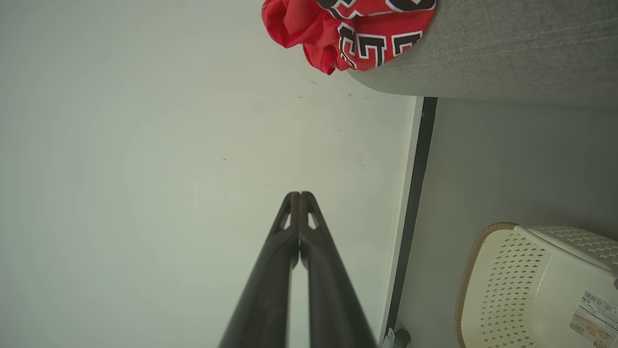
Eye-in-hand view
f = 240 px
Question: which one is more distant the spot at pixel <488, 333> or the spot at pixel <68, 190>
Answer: The spot at pixel <68, 190> is farther.

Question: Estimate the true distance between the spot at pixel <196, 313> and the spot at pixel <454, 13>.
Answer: approx 101.7cm

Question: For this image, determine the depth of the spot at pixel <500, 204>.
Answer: The depth is 48.3cm.

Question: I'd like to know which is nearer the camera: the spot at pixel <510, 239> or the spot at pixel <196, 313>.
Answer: Going with the spot at pixel <510, 239>.

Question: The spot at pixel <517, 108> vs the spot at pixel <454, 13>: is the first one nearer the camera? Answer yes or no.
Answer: no

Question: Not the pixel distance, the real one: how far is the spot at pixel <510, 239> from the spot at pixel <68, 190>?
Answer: Somewhere around 97.4cm.

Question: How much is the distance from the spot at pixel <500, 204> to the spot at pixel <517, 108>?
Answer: Approximately 19.1cm.

